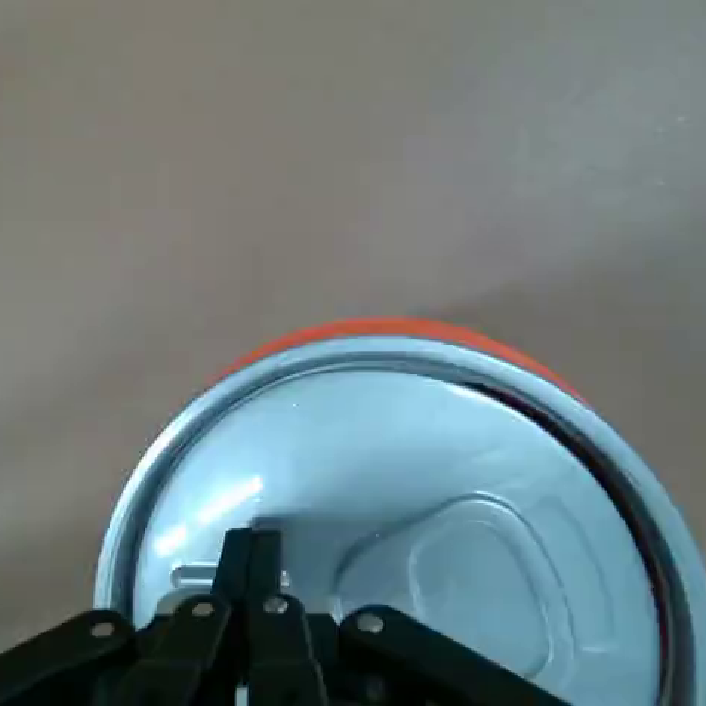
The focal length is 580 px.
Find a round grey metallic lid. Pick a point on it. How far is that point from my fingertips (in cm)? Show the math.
Where the fingertips would meet: pixel (257, 554), depth ≈ 15.6 cm
Round grey metallic lid: pixel (416, 495), depth ≈ 15.0 cm
Ahead = object depth − fingertip depth = 15.0 − 15.6 = -0.6 cm
Right of the fingertips ≈ 4.2 cm
Down from the fingertips ≈ -1.7 cm
Distance = √(ahead² + right² + down²) = √((-0.6)² + 4.2² + (-1.7)²) = 4.6 cm
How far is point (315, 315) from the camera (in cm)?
36.6
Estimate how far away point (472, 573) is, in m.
0.15
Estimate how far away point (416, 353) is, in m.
0.14
